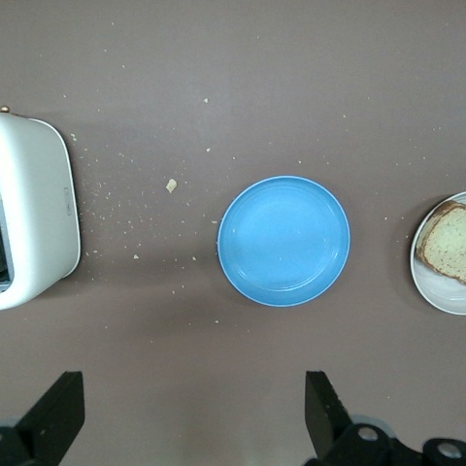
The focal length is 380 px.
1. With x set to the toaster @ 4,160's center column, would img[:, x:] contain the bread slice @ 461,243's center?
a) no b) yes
b) yes
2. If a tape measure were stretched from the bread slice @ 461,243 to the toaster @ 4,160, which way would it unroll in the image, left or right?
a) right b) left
b) left
